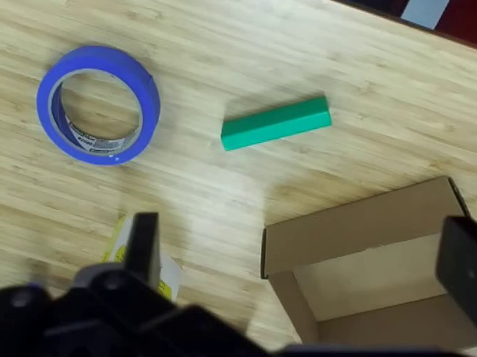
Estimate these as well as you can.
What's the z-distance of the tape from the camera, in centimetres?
41.1 cm
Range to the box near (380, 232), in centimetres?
42.6 cm
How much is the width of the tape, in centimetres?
10.0 cm
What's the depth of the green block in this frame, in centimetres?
41.5 cm
